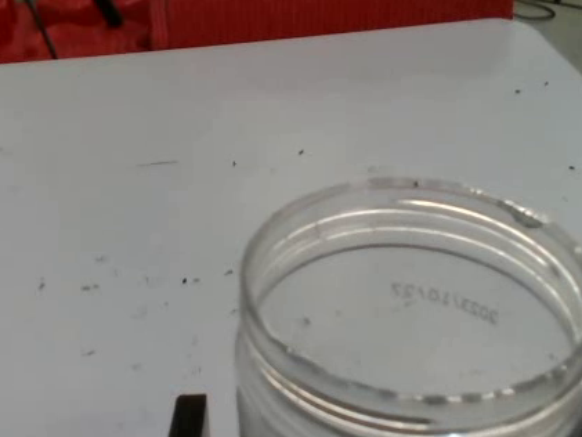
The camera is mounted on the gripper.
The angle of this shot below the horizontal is 35°.
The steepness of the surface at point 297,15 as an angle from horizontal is 87°.
